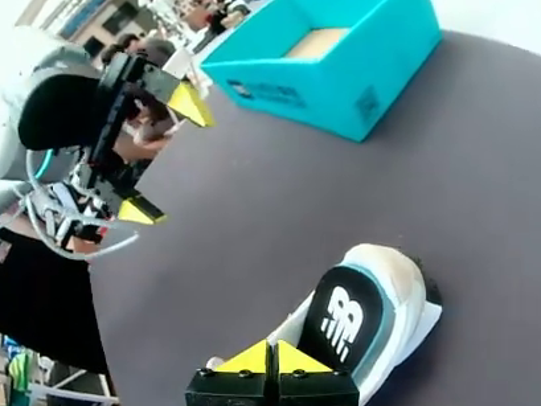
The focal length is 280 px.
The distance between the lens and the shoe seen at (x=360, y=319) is 172 mm.
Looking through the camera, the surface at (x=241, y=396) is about 61 mm away.
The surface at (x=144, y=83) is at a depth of 193 mm.
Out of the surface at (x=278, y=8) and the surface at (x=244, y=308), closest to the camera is the surface at (x=244, y=308).
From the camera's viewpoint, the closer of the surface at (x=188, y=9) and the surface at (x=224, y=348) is the surface at (x=224, y=348).
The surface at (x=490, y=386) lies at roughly 146 mm from the camera.
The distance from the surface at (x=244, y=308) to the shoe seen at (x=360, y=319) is 205 mm.
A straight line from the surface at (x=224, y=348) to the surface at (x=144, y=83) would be 321 mm long.
